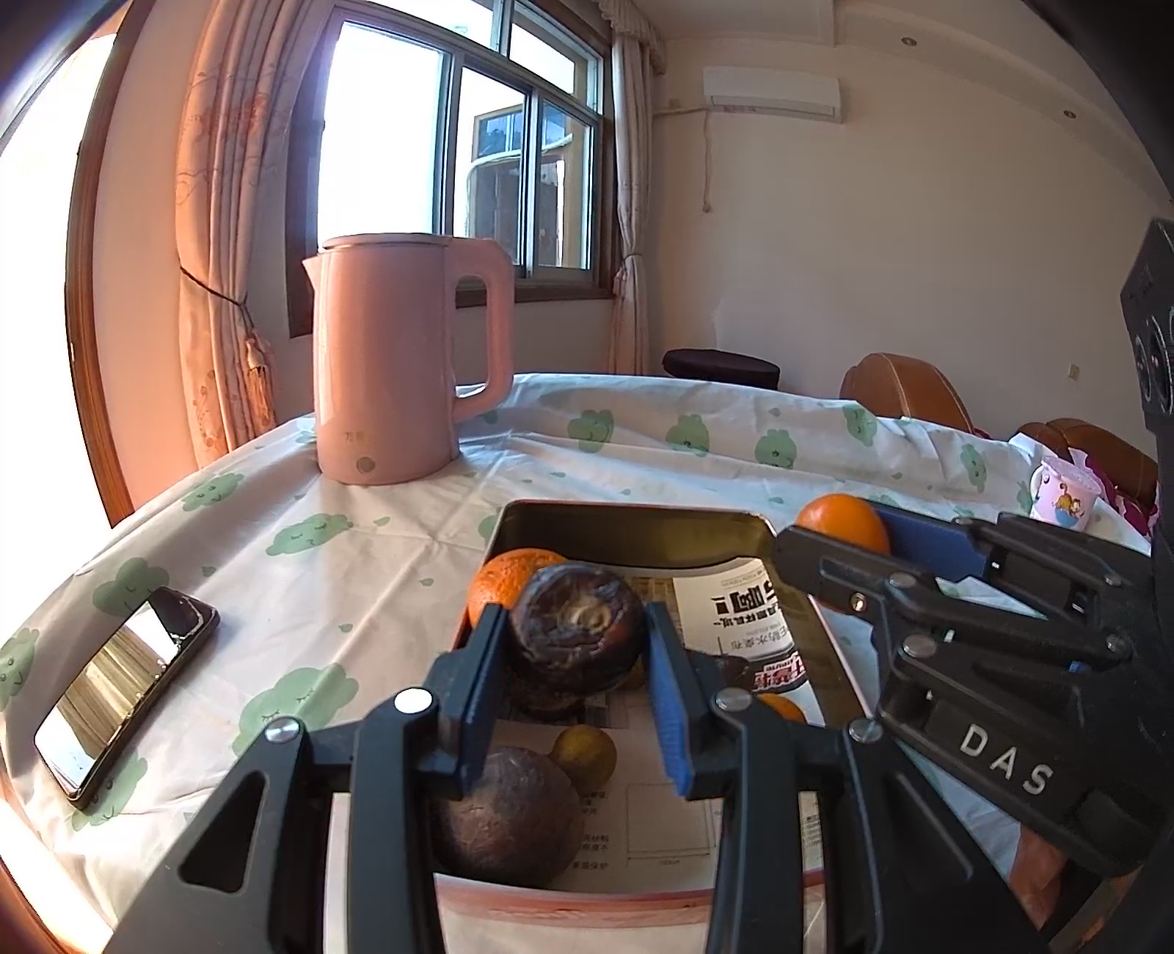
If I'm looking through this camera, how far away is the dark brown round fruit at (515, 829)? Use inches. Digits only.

3.7

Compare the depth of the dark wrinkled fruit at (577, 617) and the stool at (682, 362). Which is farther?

stool

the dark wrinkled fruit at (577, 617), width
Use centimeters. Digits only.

3.3

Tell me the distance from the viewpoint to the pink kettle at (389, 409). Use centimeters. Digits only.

34.8

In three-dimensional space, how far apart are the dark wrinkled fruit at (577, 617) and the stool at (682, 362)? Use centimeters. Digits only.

213.4

